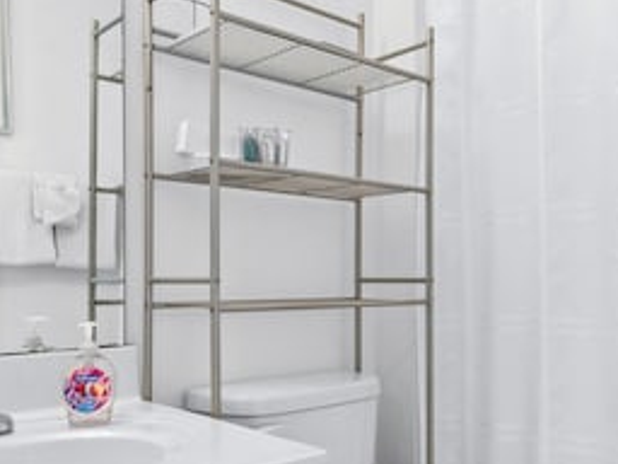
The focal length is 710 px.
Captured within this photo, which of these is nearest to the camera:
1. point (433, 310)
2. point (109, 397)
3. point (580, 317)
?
point (109, 397)

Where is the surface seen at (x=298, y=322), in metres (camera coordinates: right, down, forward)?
(-0.02, 0.22, 1.64)

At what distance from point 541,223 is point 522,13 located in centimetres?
46

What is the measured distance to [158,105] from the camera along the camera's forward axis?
145 cm

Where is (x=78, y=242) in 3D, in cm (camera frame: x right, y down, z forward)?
(-40, 2, 129)

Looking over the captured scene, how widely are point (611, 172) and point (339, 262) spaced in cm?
68

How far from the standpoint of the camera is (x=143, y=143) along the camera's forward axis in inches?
55.3

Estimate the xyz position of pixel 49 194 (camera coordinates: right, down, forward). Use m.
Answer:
(-0.43, -0.06, 1.25)

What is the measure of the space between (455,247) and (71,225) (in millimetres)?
827

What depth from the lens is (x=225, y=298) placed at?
59.6 inches

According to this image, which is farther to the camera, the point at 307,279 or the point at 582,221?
the point at 307,279

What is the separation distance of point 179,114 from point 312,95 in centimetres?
38

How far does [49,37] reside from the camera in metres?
1.28

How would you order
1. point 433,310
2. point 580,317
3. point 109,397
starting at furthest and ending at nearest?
1. point 433,310
2. point 580,317
3. point 109,397

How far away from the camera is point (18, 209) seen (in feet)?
3.93

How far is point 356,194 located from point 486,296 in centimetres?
38

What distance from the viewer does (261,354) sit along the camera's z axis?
1572mm

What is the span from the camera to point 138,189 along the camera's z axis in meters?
1.39

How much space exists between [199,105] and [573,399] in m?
0.97

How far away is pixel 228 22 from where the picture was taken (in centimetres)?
131

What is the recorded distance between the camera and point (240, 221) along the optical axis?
1.56 metres

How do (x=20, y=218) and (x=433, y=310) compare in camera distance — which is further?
(x=433, y=310)
